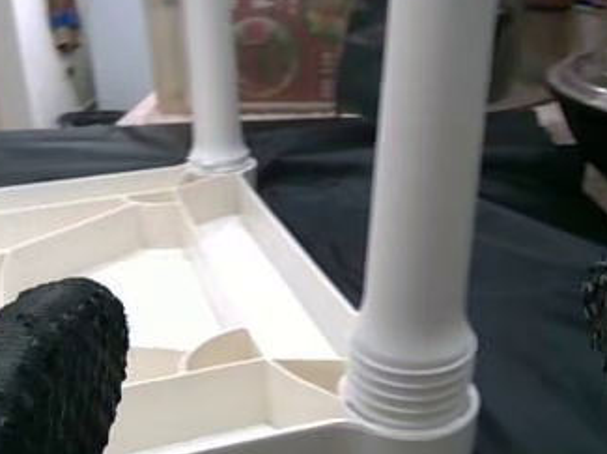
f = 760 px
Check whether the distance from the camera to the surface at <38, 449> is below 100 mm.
yes
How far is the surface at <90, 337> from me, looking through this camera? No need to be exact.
About 88 mm.
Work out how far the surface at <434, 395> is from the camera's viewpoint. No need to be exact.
Looks like 256 mm.
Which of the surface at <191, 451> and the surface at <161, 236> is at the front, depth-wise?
The surface at <191, 451>, I think.
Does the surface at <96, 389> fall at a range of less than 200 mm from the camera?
yes
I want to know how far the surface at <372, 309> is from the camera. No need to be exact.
Roughly 255 mm from the viewpoint.
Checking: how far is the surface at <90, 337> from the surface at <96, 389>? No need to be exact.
The distance is about 6 mm.
